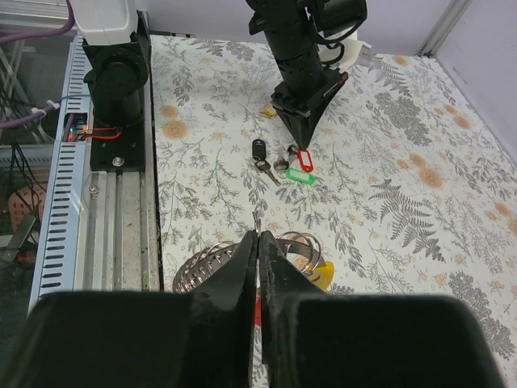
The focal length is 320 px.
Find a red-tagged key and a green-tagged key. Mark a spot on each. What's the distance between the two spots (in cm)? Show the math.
Red-tagged key: pixel (304, 155), depth ≈ 51.7 cm
Green-tagged key: pixel (295, 174), depth ≈ 49.5 cm
Gap across the image ≈ 3.6 cm
Depth gap = 51.7 - 49.5 = 2.2 cm
Straight-line distance = √(gap across the image² + depth gap²) = √(3.6² + 2.2²) = 4.2 cm
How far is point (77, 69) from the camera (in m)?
0.51
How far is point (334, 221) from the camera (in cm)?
46.5
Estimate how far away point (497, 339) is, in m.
0.42
